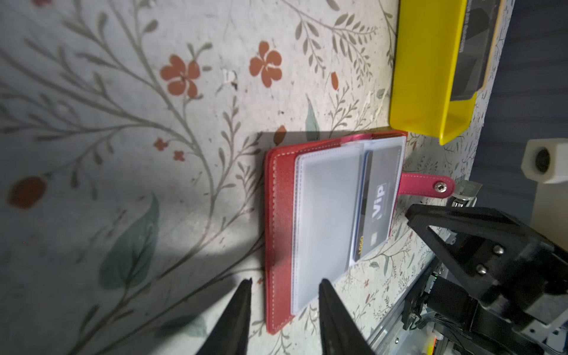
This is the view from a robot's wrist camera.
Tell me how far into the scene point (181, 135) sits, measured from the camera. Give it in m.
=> I'd say 0.071m.
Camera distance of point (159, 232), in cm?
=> It's roughly 7.3cm from the lens.
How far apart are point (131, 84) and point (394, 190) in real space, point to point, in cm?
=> Just about 19.2cm.
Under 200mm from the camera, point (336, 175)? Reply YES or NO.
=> YES
